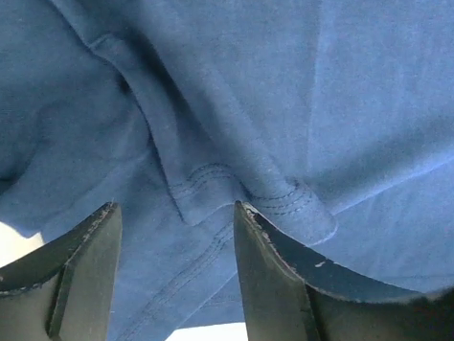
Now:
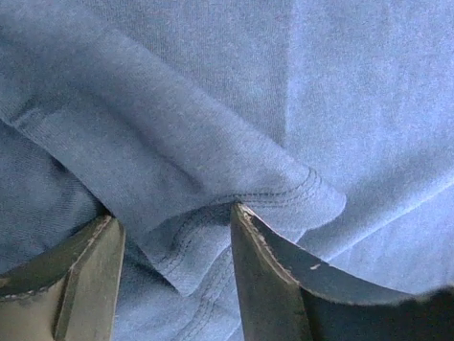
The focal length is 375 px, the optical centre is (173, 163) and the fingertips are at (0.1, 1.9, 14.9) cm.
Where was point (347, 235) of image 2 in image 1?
[365, 186]
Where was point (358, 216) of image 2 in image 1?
[376, 170]
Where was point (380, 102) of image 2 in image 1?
[404, 64]
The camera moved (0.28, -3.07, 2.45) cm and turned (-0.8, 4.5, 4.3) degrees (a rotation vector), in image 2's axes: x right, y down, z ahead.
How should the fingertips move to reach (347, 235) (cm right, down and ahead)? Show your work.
Match in image 1: (365, 186)
Lens distortion: small
With the camera's turn undone = (365, 186) rotated by (0.8, -4.5, -4.3) degrees = (330, 167)
Parallax in y = 167 - 235 = -68 px
Pixels from centre = 167 - 163 = 4 px
Depth = (focal length × move down - pixels from centre × move ahead) / parallax = (375 × (-3.07) - 4 × 2.45) / (-68) = (-1151.25 - 9.8) / (-68) = -1161.05 / (-68) = 17.1 cm
Right of the camera = (x - centre x) × depth / focal length = (347 - 173) × 17.1 / 375 = 7.9 cm
Down from the camera = (y - centre y) × depth / focal length = (235 - 163) × 17.1 / 375 = 3.3 cm
From the fingertips = (right, down, depth) - fingertips = (7.9, 3.3, 17.1) - (0.1, 1.9, 14.9) = (7.8, 1.4, 2.2) cm
Would the fingertips close on that exact spot? no
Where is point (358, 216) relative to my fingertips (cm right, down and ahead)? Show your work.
Match in image 1: (376, 170)
Lens distortion: small
With the camera's turn undone = (376, 170) rotated by (0.8, -4.5, -4.3) degrees = (339, 151)
Parallax in y = 151 - 216 = -65 px
Pixels from centre = 151 - 163 = -12 px
Depth = (focal length × move down - pixels from centre × move ahead) / parallax = (375 × (-3.07) - (-12) × 2.45) / (-65) = (-1151.25 - (-29.4)) / (-65) = -1121.85 / (-65) = 17.3 cm
Right of the camera = (x - centre x) × depth / focal length = (358 - 173) × 17.3 / 375 = 8.5 cm
Down from the camera = (y - centre y) × depth / focal length = (216 - 163) × 17.3 / 375 = 2.4 cm
From the fingertips = (right, down, depth) - fingertips = (8.5, 2.4, 17.3) - (0.1, 1.9, 14.9) = (8.4, 0.5, 2.4) cm
Would the fingertips close on that exact spot? no
